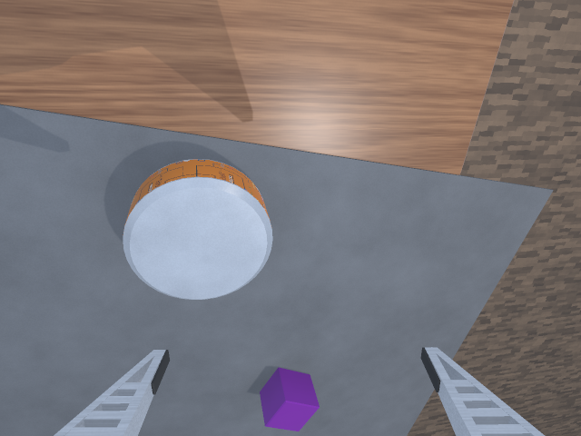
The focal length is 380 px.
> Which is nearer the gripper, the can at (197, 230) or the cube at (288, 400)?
the can
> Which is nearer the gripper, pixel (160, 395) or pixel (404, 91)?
pixel (404, 91)
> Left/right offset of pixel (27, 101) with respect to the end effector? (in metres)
left by 0.138 m
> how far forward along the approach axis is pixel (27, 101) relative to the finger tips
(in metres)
around 0.093 m
